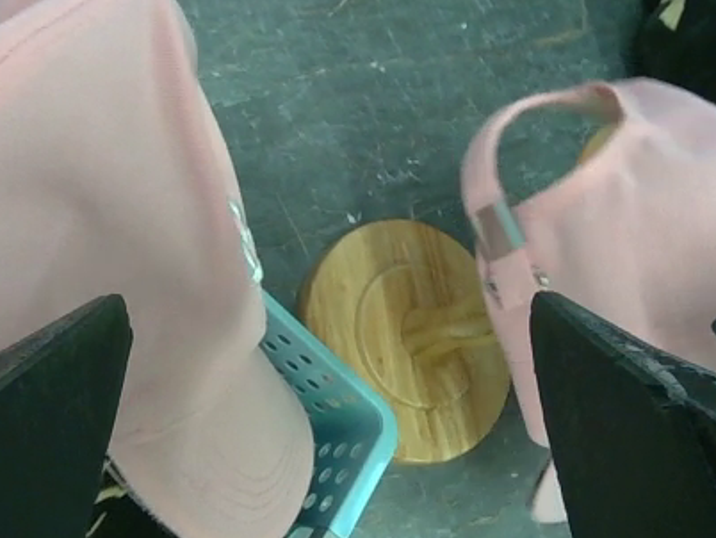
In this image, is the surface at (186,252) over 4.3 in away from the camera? yes
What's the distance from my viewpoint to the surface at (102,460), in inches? ~5.2 in
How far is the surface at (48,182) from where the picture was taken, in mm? ~166 mm
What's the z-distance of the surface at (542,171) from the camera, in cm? ~57.2 cm
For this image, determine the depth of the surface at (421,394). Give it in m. ~0.427 m
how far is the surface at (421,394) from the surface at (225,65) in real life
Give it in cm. ~24.5 cm
